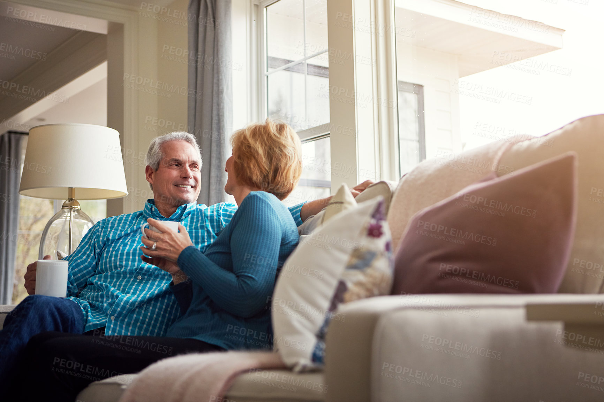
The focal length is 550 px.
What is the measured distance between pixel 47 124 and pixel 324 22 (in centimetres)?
154

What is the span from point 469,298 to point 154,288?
135 centimetres

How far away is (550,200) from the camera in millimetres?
960

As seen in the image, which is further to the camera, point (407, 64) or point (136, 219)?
point (407, 64)

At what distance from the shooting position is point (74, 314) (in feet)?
5.97

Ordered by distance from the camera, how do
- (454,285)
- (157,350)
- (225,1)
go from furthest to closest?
(225,1) > (157,350) > (454,285)

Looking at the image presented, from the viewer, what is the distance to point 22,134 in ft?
23.8

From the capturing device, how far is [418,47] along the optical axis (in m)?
2.59

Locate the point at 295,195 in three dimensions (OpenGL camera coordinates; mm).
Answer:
(-39, 31, -3152)

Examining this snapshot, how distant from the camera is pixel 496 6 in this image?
2307 millimetres

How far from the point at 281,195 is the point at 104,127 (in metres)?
1.42

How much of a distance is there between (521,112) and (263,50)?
6.16 feet

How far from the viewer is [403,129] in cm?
263

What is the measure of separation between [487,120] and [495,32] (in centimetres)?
38

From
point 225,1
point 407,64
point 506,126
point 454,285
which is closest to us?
point 454,285

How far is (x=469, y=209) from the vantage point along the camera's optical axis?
1.06 metres

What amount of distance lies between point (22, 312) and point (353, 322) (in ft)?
4.09

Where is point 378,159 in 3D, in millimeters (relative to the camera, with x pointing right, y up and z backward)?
(374, 201, -2654)

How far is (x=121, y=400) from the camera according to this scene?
1.02 metres

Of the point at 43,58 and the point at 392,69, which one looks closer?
the point at 392,69

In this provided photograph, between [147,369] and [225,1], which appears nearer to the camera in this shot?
[147,369]

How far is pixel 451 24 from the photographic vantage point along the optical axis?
8.20 ft

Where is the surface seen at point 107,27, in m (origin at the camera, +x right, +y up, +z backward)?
(-1.49, 1.33, -4.17)
